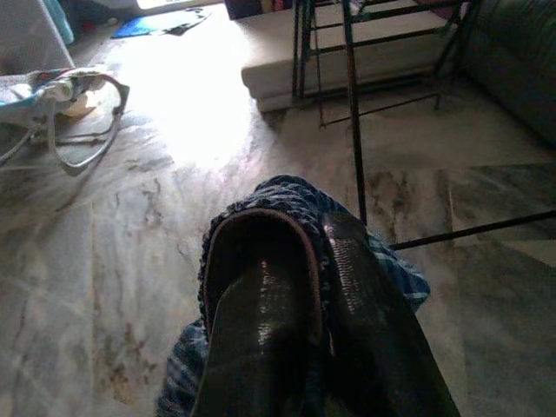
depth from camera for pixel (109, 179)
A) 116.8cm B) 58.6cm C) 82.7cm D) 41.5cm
A) 116.8cm
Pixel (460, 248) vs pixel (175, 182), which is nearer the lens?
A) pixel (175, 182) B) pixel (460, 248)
B) pixel (460, 248)
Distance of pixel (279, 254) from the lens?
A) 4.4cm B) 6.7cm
B) 6.7cm
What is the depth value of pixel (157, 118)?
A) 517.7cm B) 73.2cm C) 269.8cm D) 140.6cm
D) 140.6cm
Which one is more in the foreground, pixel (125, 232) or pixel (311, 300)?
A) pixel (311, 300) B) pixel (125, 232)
A) pixel (311, 300)
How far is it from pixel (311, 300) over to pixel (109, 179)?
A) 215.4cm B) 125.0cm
B) 125.0cm
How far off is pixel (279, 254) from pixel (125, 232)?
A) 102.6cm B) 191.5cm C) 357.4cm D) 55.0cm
A) 102.6cm
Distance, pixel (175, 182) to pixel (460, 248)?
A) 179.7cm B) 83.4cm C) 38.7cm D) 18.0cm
B) 83.4cm
